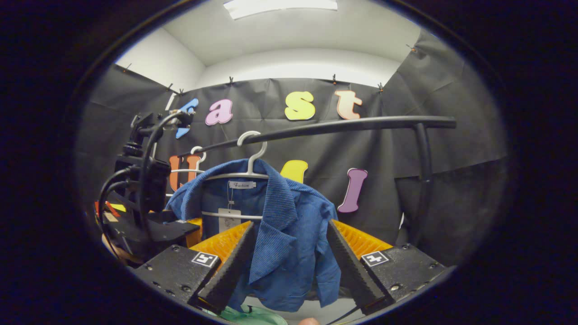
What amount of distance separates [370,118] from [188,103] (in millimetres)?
1308

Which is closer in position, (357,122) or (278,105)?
(357,122)

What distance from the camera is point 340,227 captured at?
0.129 m

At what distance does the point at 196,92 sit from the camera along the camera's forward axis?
2.977ft

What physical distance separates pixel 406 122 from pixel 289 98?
862 mm

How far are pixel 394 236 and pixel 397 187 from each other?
37.0 centimetres

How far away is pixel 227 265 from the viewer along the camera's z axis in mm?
64

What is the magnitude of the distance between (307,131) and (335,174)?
59.8 centimetres

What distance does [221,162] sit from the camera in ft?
2.541

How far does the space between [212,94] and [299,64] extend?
3.924 feet

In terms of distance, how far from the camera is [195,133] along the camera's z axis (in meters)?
0.838

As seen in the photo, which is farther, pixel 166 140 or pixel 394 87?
pixel 166 140

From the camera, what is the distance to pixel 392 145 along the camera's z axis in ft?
2.443

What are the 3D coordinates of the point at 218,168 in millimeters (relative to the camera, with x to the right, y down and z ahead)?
(-133, 5, 249)

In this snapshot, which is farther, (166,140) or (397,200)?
(166,140)

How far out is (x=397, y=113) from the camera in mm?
665

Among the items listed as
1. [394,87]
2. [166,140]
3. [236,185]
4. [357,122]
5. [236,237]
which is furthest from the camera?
[166,140]

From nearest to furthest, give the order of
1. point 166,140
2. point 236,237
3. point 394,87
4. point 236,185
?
1. point 236,237
2. point 236,185
3. point 394,87
4. point 166,140

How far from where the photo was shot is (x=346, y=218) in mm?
713

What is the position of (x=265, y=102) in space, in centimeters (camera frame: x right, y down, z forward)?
(-15.6, -48.0, 86.6)

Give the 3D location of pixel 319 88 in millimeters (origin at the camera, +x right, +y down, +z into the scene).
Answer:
(214, -621, 873)

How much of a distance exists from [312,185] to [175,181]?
92.8 centimetres

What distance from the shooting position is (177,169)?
0.804 meters
